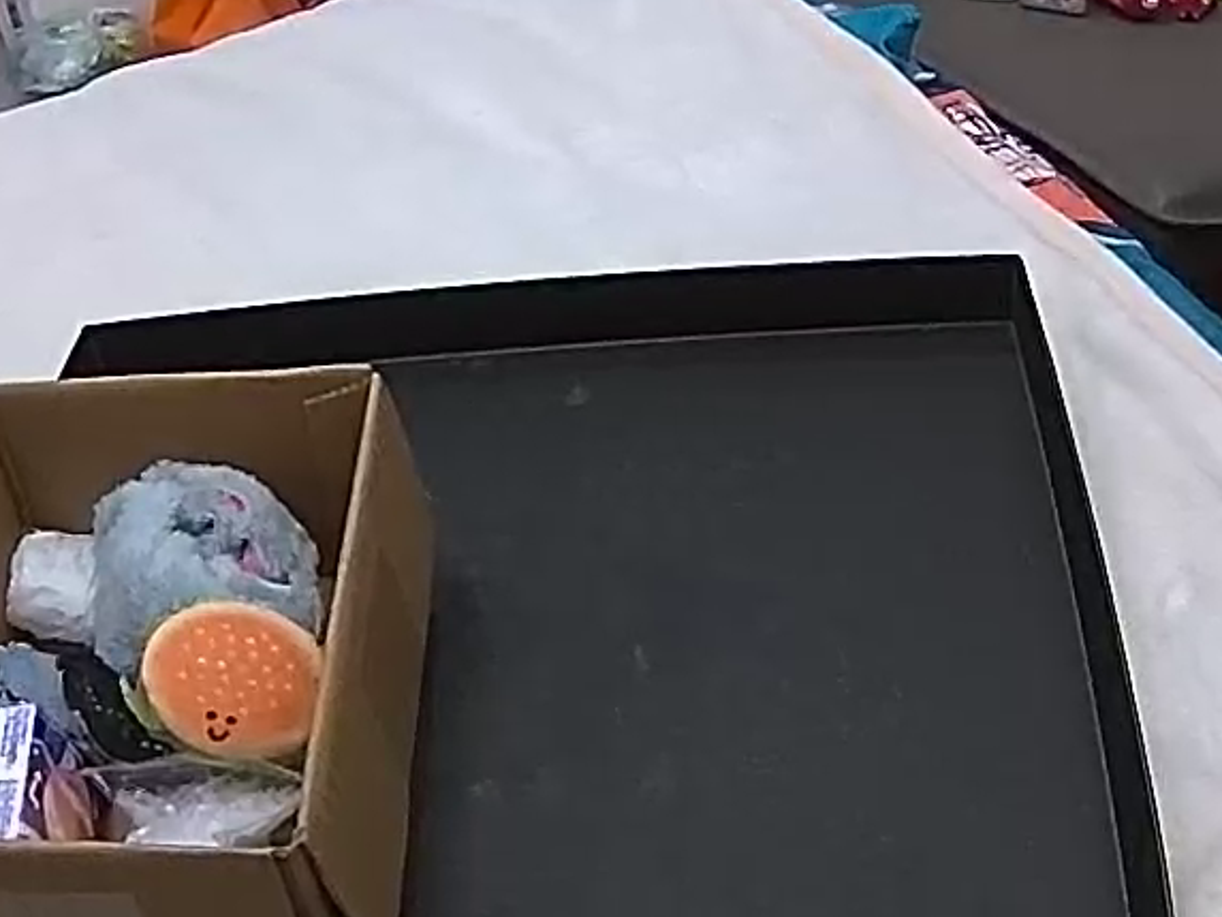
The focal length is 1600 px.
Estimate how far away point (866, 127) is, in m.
0.736
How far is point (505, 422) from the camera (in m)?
0.629
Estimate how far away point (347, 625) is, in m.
0.444
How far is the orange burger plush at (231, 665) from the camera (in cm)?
47.1
